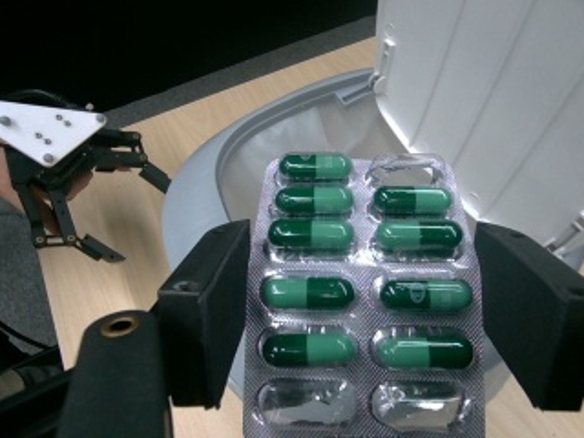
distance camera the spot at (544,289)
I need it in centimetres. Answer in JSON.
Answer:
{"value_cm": 6.4}
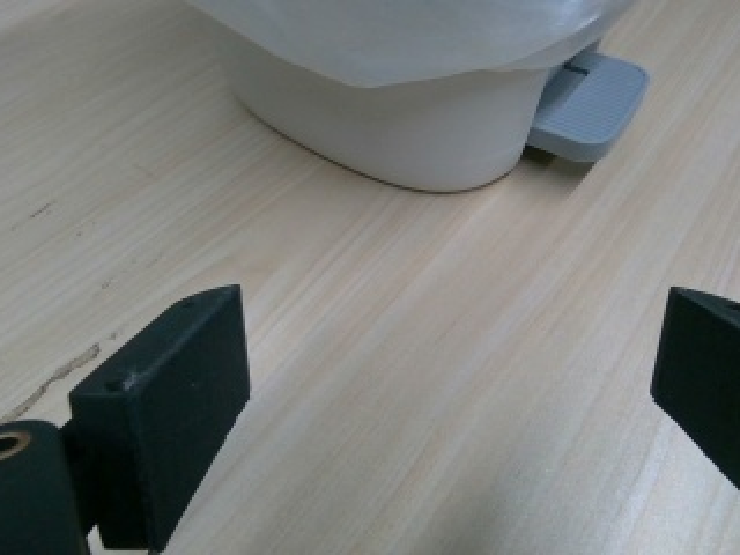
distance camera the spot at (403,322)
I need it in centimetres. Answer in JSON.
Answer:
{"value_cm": 19.3}
